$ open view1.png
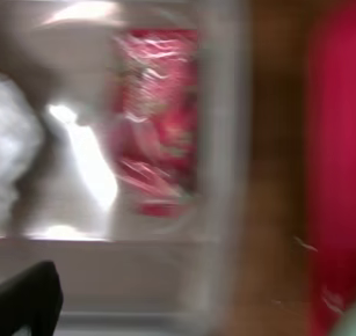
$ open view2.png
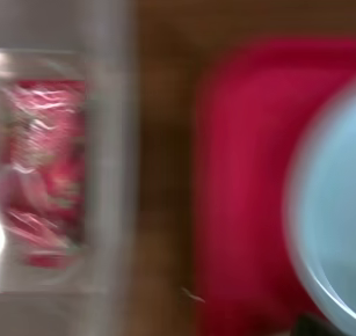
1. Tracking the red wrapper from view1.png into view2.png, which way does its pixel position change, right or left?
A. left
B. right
A. left
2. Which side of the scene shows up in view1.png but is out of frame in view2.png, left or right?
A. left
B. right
A. left
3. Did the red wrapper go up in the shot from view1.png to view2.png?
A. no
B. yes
A. no
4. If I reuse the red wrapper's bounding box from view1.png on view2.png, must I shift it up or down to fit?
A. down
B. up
A. down
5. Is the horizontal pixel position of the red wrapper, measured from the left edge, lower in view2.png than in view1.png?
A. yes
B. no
A. yes
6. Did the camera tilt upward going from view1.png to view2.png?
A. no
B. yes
B. yes
